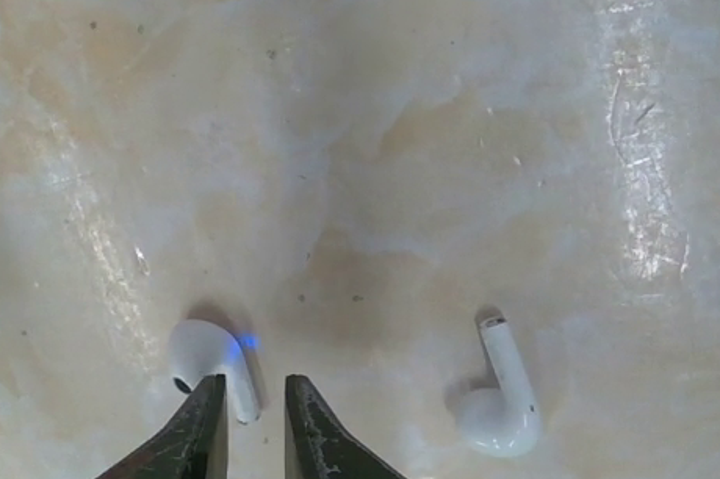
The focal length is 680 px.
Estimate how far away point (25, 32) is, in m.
0.15
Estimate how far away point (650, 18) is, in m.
0.12
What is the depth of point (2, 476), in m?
0.20
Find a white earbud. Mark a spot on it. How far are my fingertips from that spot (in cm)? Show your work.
Where the fingertips would meet: pixel (256, 387), depth: about 14.9 cm
White earbud: pixel (202, 345), depth: about 16.6 cm
Ahead = object depth - fingertip depth = 16.6 - 14.9 = 1.7 cm
Right of the fingertips: about -1.4 cm
Down from the fingertips: about -0.8 cm
Distance = sqrt(ahead^2 + right^2 + down^2) = sqrt(1.7^2 + (-1.4)^2 + (-0.8)^2) = 2.3 cm
